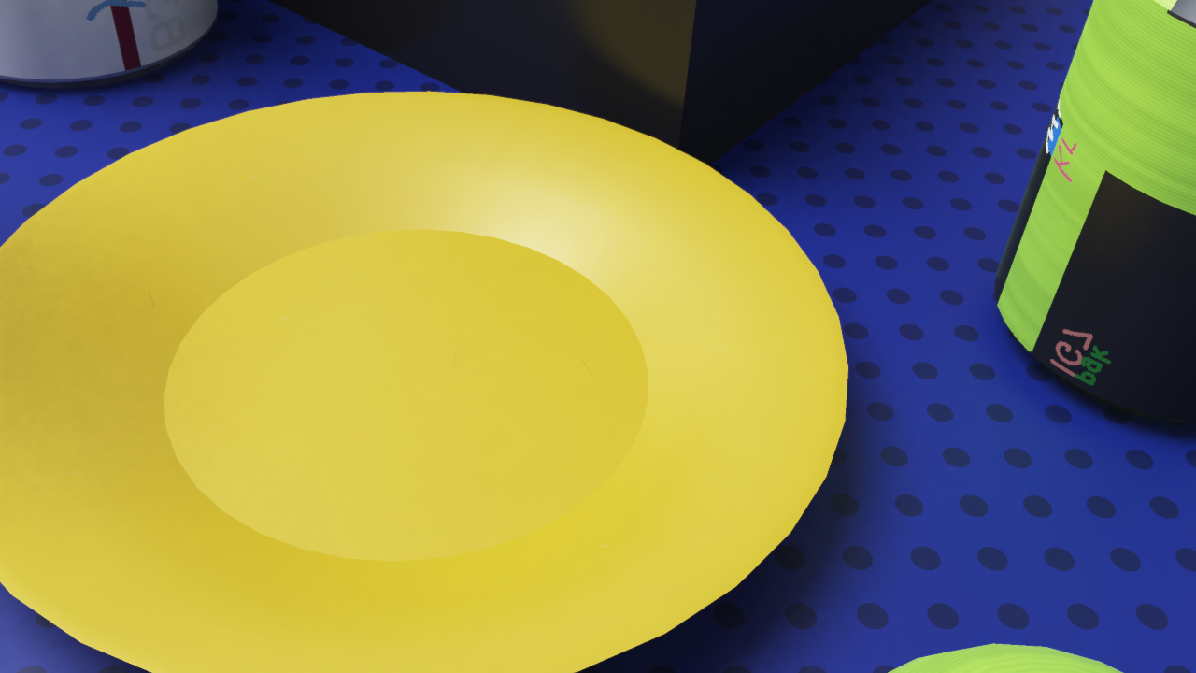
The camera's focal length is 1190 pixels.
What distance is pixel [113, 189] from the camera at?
25 cm
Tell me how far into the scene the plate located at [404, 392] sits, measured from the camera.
23 cm
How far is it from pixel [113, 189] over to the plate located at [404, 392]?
8 cm
